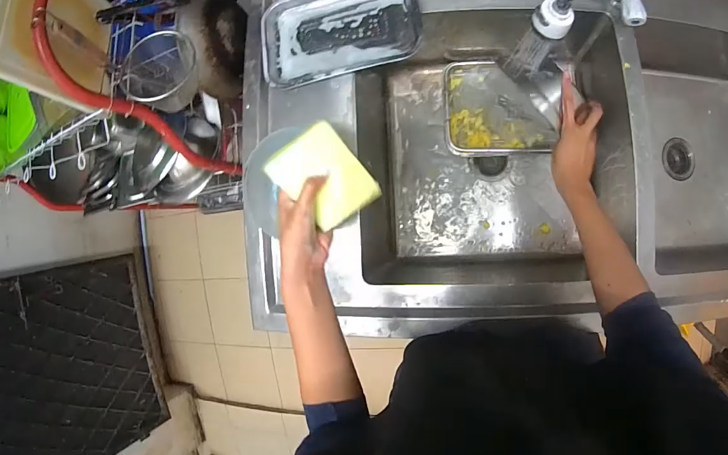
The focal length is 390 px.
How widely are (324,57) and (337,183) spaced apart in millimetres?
380

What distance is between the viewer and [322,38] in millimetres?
693

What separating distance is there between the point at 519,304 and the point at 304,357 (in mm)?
383

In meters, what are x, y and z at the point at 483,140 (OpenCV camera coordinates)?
(0.285, -0.210, 0.892)

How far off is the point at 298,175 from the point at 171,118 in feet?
1.818

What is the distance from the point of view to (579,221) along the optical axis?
462 mm

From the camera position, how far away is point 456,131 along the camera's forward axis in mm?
901

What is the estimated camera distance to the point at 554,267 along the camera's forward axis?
2.902ft

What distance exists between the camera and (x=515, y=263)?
36.17 inches

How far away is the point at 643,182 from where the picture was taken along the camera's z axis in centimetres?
55.6

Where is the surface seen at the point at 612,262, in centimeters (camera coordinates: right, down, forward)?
(30.4, 4.2, 40.9)

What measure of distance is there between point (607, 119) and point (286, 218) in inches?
28.16

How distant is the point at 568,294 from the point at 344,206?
1.430 feet

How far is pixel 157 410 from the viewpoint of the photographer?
4.879 feet

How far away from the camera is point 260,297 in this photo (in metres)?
0.736

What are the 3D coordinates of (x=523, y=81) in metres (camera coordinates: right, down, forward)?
(0.244, -0.227, 0.540)

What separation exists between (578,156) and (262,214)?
51.3 centimetres

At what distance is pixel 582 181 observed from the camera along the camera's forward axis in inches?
18.93
